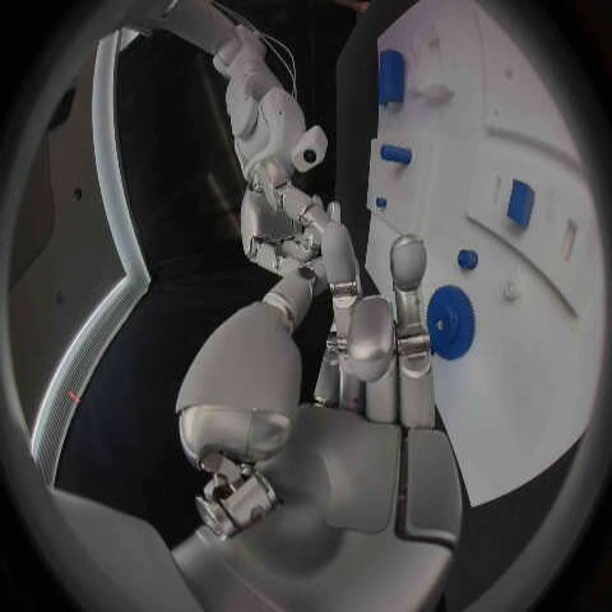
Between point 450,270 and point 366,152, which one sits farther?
point 366,152

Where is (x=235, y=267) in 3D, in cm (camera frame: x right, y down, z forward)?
(-65.4, -27.5, 145.3)

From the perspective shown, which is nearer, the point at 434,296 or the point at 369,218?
the point at 434,296

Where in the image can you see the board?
(536,358)

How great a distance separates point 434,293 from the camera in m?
0.152

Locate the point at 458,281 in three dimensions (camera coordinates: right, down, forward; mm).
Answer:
(145, -19, 128)

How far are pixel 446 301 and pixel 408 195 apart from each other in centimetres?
11.4

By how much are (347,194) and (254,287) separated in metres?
0.917

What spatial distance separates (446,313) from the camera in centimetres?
12.9

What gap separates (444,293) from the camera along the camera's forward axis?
13.6 centimetres

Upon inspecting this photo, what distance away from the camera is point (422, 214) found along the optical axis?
168 millimetres

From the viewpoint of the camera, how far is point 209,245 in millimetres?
1315

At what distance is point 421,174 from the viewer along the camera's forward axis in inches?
5.72

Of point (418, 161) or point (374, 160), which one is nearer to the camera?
point (418, 161)

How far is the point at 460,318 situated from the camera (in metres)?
0.117

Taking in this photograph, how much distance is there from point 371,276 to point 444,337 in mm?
238

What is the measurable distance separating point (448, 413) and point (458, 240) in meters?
0.149

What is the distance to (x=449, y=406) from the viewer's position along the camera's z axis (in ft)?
0.458
